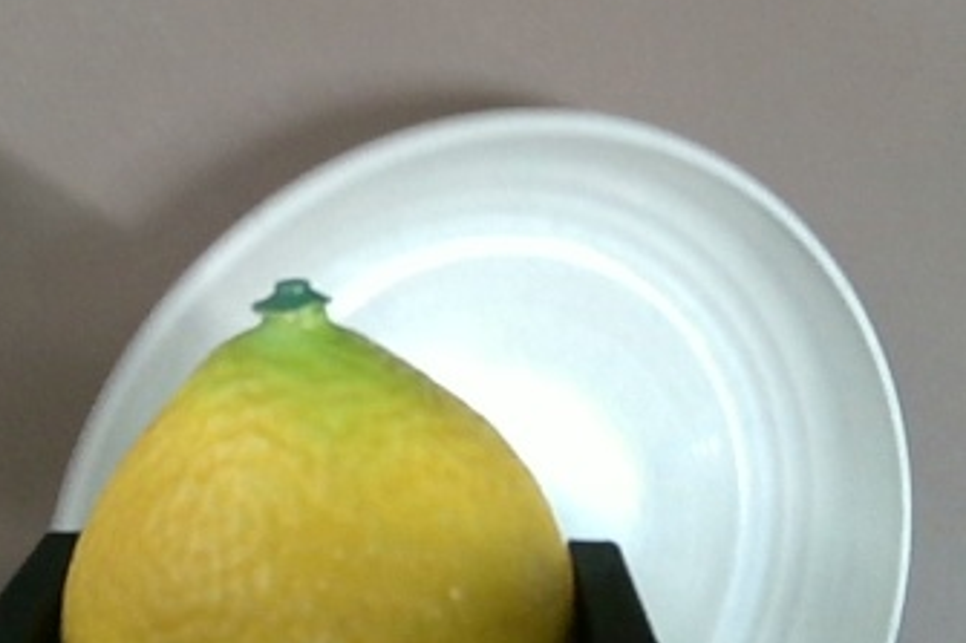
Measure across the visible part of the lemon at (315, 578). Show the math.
Physical size ≈ 6.0 cm
Endpoints: (67, 578), (572, 578)
Size in the image = 572 − 67 = 505 px
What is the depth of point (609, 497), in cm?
26.0
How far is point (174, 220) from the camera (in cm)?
22.9
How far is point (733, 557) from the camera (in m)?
0.275
